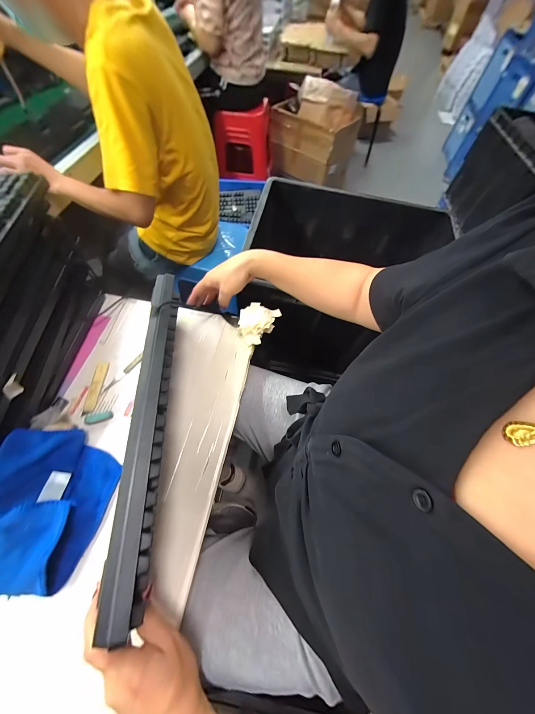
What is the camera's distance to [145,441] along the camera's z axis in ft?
0.948

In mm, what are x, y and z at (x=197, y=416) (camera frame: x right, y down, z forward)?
(-124, 104, 439)

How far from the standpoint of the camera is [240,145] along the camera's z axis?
1.638 metres

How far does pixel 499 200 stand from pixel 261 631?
5.180 feet

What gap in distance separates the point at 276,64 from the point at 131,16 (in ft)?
5.852

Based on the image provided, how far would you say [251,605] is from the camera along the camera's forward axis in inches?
14.00

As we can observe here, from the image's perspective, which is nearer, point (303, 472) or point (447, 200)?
point (303, 472)

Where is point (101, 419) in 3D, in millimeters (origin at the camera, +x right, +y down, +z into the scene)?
(-279, 105, 420)

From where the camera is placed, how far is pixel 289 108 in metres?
1.704

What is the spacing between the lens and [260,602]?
35.9cm

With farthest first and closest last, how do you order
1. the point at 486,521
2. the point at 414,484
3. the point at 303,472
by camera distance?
the point at 303,472 > the point at 414,484 > the point at 486,521

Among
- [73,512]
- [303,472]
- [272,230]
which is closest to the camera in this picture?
[303,472]

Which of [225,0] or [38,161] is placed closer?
[38,161]

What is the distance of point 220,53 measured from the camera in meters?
1.216

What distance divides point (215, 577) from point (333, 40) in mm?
2646

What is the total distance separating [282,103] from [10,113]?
4.957 feet

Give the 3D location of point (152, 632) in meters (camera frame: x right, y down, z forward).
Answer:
(-0.119, 0.285, 0.258)

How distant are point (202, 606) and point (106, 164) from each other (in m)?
0.817

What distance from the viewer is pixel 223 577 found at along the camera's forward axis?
37.7 cm

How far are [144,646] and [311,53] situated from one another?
2648mm

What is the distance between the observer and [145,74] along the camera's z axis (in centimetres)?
47.1

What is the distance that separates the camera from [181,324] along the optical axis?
52.7 centimetres
